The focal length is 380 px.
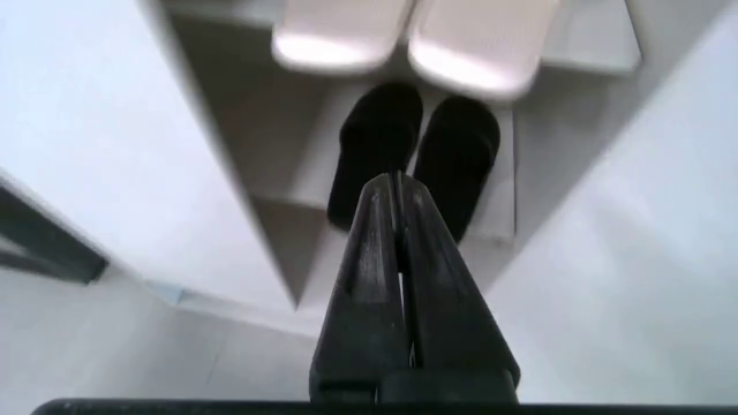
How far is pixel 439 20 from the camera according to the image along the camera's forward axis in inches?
9.30

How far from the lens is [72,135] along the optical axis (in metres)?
0.26

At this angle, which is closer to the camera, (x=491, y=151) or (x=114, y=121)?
(x=114, y=121)

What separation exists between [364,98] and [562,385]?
24.69 inches

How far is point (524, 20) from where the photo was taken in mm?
229

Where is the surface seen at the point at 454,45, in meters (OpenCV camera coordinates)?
(0.054, -0.098, 0.229)

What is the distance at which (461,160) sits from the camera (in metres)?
0.43

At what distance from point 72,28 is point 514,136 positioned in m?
0.43

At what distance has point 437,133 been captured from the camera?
449mm

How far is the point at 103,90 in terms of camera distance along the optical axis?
0.22m

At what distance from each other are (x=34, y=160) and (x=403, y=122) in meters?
0.35

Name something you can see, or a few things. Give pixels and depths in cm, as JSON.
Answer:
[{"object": "white slippers", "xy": [416, 34], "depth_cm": 23.6}, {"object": "black slippers", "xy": [445, 156], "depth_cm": 44.0}]

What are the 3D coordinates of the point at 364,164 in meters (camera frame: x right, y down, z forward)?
(-0.001, -0.053, 0.475)

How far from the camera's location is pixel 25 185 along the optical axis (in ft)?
1.06

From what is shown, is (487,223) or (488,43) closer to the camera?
(488,43)

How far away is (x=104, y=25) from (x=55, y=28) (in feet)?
0.09

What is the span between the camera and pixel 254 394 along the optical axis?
70.1cm
